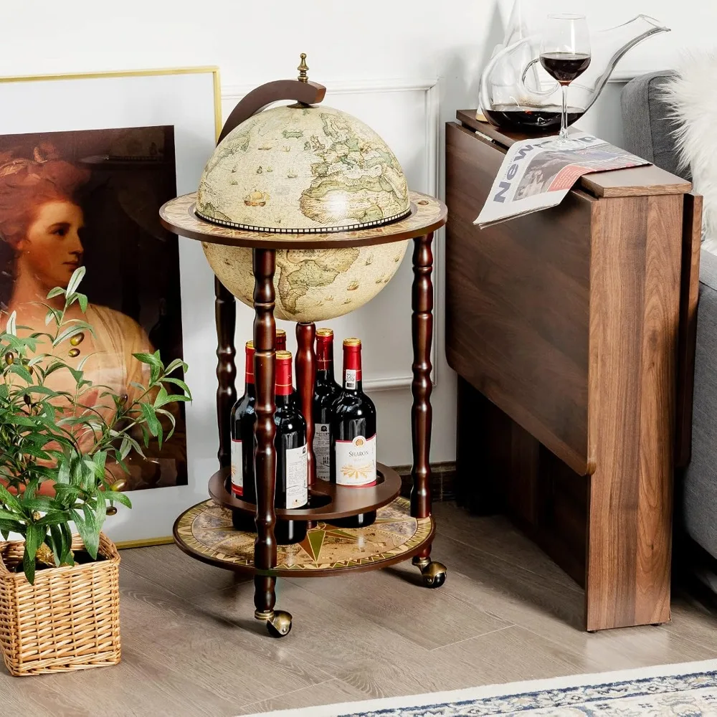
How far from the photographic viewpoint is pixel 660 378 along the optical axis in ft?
12.0

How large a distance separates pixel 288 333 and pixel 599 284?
4.37 ft

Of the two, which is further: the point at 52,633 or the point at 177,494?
the point at 177,494

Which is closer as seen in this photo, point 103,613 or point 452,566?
point 103,613

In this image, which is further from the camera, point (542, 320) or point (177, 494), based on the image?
point (177, 494)

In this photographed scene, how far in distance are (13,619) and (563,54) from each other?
145 cm

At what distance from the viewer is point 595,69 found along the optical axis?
4416mm

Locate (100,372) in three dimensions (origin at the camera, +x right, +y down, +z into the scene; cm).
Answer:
(-57, 3, 440)

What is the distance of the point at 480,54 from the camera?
4.56 metres

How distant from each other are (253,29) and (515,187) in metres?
0.88

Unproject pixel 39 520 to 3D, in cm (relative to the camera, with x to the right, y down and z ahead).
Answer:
(-55, 28, 345)

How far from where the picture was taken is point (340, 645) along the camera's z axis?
12.6 ft

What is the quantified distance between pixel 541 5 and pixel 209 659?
1756mm

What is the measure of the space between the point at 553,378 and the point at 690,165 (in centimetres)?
74

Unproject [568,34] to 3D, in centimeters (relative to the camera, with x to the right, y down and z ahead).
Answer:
(39, -61, 373)

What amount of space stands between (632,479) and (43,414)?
1.10 metres

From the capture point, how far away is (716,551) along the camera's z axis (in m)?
3.76

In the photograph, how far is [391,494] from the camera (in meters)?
4.04

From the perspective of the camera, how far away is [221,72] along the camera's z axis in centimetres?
431

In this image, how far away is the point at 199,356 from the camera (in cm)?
452

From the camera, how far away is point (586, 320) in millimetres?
3558
